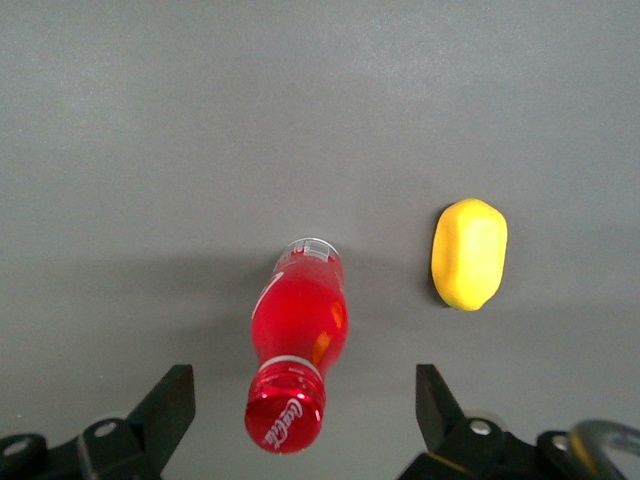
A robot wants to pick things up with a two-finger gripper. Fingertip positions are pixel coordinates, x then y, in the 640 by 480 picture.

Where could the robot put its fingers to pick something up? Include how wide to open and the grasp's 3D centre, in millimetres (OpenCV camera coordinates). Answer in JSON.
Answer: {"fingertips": [[421, 248], [506, 257]], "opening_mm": 68, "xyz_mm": [108, 10, 299]}

